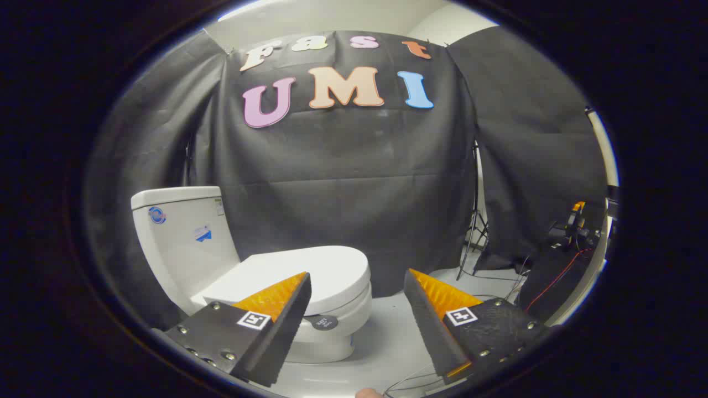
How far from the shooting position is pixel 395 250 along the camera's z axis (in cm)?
86.8

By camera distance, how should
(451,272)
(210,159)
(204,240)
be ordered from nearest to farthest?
1. (204,240)
2. (210,159)
3. (451,272)

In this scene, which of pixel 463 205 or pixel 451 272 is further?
pixel 451 272

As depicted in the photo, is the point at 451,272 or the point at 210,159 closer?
the point at 210,159

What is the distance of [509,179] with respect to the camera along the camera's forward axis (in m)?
0.741

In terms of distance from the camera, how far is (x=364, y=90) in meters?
0.739

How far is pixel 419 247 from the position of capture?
88.3 centimetres

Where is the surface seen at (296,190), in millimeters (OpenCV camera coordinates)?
(-287, -83, 795)

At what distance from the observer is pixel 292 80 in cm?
69.6

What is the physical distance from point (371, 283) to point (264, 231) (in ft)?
2.062

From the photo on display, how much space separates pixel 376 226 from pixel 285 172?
0.518 meters

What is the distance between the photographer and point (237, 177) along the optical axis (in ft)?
2.500

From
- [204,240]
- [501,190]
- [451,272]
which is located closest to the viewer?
[204,240]

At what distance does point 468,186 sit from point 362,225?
2.095 feet

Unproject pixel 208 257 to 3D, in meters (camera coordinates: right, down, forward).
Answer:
(-0.486, 0.190, 0.415)

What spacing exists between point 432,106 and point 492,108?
0.394m

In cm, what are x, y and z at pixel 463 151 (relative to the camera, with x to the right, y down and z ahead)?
(56.4, -34.1, 82.5)

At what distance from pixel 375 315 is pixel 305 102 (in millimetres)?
1239

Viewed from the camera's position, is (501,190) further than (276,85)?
Yes

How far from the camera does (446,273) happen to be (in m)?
1.028

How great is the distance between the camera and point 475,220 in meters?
0.957

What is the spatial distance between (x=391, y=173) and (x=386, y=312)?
77.2 cm

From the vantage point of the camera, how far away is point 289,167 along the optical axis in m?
0.780
